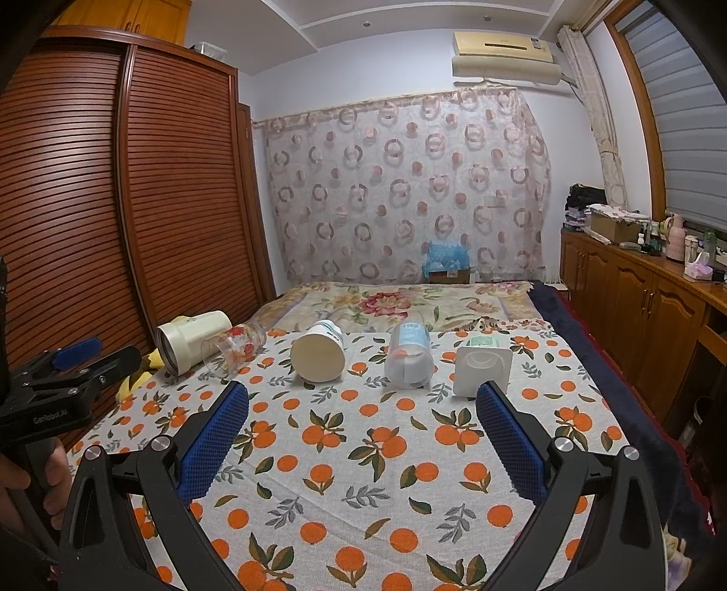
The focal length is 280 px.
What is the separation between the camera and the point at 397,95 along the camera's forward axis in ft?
5.64

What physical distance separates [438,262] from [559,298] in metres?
1.06

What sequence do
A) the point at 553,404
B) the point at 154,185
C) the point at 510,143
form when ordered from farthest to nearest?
the point at 510,143
the point at 154,185
the point at 553,404

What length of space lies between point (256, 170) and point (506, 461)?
2561mm

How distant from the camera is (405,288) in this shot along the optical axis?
59.72 inches

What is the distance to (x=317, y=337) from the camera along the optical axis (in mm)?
344

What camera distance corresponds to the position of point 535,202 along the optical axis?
1.73 meters

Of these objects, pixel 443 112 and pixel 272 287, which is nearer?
pixel 443 112

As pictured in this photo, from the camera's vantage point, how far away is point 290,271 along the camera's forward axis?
2481 millimetres

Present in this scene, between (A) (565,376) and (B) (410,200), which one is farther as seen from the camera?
(B) (410,200)

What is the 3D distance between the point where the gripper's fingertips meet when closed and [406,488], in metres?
0.14

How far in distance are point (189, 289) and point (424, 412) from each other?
106.7 cm

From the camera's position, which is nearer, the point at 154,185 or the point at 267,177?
the point at 154,185

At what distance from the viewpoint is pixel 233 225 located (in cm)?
126.2

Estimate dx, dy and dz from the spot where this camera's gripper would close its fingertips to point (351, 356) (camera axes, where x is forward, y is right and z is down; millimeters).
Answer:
(285, -17, 38)

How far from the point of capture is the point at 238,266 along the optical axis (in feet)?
4.30

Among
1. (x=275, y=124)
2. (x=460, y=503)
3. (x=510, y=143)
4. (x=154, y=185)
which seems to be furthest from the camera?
(x=275, y=124)

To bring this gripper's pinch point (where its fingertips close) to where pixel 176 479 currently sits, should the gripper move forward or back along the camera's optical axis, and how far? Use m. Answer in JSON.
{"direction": "back", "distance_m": 0.075}

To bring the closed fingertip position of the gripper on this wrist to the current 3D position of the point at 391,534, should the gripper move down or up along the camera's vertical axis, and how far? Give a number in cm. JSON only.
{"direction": "down", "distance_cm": 13.3}

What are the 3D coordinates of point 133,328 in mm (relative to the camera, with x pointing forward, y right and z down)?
(742, -807, 76)

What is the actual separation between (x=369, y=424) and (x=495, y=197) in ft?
6.79

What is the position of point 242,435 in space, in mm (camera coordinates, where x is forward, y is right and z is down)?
(271, -134, 146)

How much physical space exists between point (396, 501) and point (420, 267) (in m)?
2.12

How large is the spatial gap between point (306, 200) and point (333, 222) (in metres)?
0.31

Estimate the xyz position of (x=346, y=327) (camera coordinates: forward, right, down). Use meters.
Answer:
(1.147, -0.066, 0.086)

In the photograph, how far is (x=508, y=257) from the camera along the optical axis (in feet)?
6.36

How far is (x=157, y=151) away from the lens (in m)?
0.74
